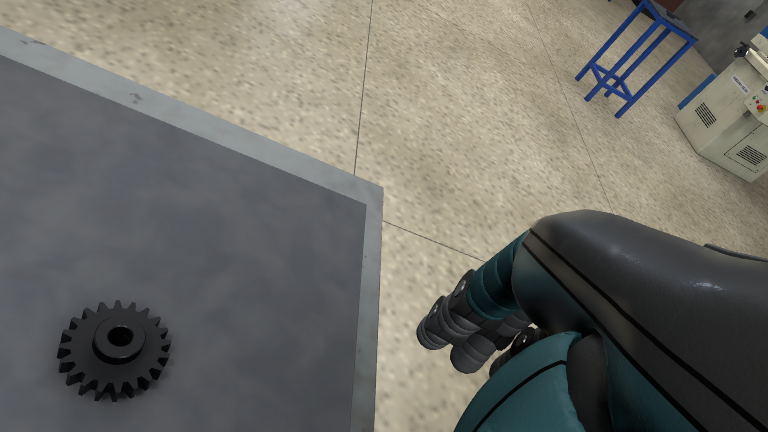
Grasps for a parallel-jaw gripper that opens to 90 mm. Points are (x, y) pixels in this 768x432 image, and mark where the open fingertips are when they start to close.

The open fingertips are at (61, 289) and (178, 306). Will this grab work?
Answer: No

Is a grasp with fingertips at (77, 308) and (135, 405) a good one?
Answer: Yes

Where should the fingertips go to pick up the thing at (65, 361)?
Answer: [[47, 336], [177, 362]]

